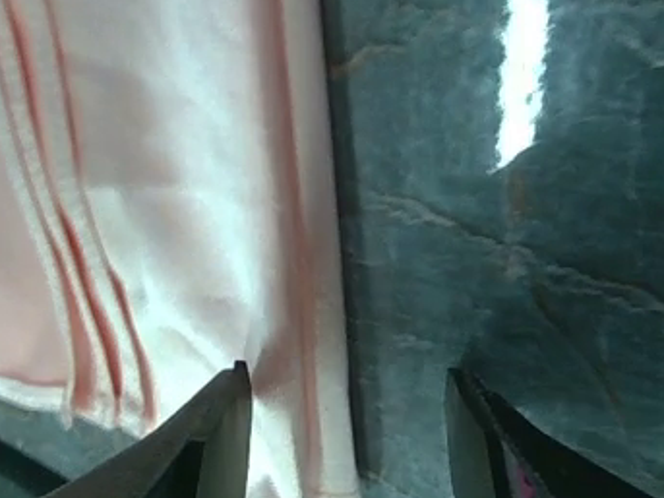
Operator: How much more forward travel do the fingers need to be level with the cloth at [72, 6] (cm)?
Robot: In the pointing direction, the distance still to close between the jaws and the cloth at [72, 6] is 6.8 centimeters.
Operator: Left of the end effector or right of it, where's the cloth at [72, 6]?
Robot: For alignment with the cloth at [72, 6], the direction of travel is left.
